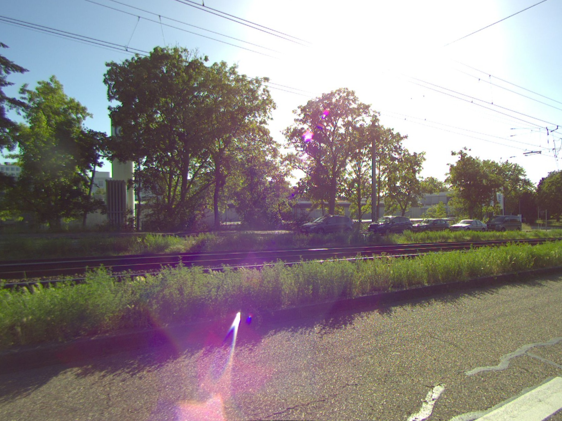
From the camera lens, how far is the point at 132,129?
24.4 meters

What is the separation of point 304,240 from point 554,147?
19334 millimetres

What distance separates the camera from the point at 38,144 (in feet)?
80.2

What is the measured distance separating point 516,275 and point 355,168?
112 ft

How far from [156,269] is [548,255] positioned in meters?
10.6

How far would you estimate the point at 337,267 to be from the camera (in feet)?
19.1

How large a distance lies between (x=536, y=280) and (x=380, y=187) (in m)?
37.6

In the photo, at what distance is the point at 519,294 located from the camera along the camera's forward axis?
6.34 m

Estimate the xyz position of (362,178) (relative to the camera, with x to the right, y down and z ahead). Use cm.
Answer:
(961, -361, 4076)

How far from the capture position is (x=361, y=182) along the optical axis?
39572 millimetres

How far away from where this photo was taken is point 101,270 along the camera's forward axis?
7.70m

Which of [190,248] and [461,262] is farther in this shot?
[190,248]

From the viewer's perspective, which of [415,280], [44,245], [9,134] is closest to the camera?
[415,280]

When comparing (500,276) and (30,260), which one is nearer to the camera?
(500,276)

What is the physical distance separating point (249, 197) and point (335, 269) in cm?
2626

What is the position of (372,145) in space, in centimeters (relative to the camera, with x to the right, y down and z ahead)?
(965, -662, 3650)

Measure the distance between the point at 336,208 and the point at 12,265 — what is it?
3338cm

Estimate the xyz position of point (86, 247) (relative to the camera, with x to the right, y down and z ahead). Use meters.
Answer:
(-6.00, 1.10, 10.71)

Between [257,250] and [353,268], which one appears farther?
[257,250]

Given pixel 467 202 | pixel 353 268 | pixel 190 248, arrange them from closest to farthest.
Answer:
pixel 353 268
pixel 190 248
pixel 467 202

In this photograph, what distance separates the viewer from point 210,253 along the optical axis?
38.1 feet

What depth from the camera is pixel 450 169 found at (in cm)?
4561

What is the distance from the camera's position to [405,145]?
36.9 metres
